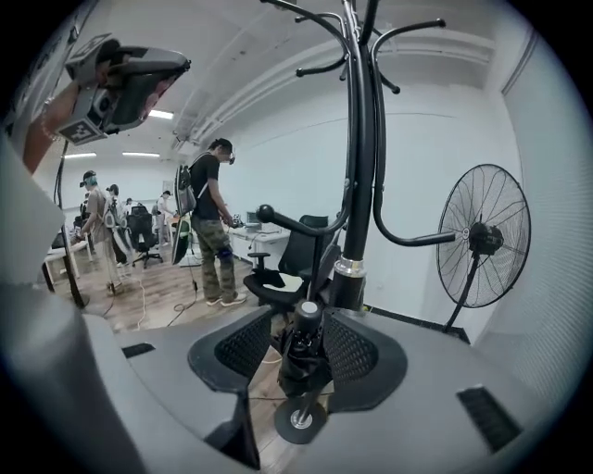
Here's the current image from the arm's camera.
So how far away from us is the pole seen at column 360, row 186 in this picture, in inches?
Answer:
6.7in
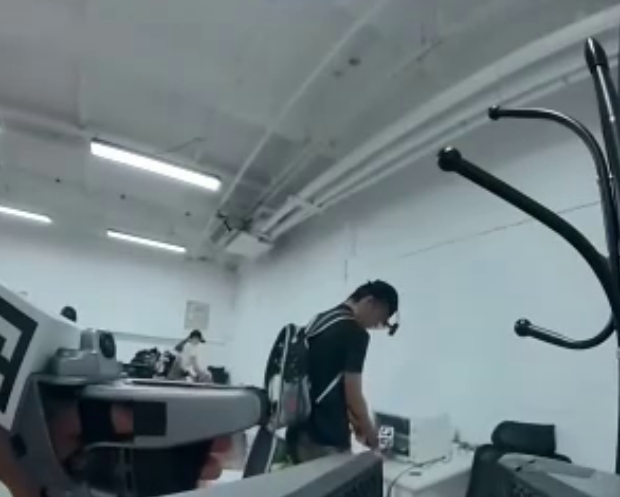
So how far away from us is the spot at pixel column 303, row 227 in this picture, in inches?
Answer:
179.6in
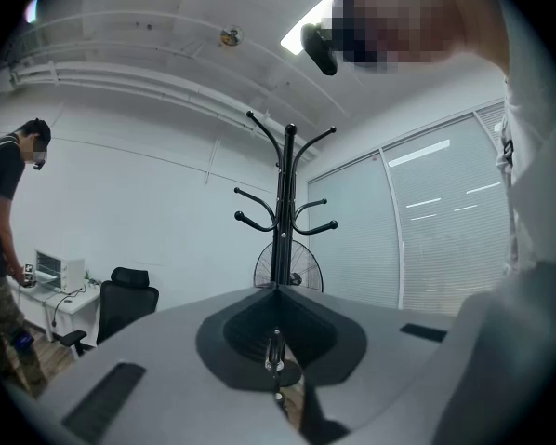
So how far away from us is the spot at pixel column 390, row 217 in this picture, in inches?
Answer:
43.5in
